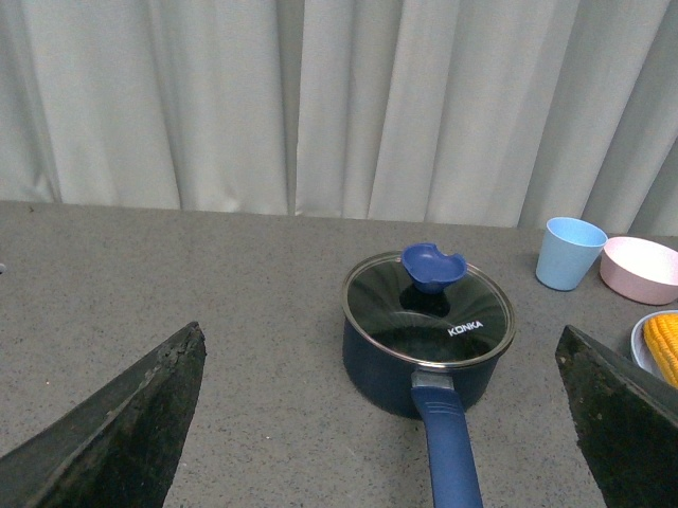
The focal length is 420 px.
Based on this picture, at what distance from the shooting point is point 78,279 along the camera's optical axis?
1.818 ft

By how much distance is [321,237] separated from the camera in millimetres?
679

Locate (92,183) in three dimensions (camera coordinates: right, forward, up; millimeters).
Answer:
(-412, 703, 130)

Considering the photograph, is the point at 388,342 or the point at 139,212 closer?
the point at 388,342

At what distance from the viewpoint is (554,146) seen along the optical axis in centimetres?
68.7

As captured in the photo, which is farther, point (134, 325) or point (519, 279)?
point (519, 279)

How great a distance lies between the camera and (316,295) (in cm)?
55.4

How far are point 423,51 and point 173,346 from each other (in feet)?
1.934

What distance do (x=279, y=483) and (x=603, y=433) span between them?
1.050 ft

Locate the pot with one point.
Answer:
(424,343)

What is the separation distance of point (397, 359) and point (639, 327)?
1.122 feet

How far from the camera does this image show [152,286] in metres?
0.552

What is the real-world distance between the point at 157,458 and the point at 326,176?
627 millimetres

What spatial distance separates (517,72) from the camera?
0.601m

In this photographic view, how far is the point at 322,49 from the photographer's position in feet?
1.851

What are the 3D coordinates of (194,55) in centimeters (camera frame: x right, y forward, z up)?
(-20.4, 59.2, 29.0)

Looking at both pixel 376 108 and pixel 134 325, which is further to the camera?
pixel 376 108

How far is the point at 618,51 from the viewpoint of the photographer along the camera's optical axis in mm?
592
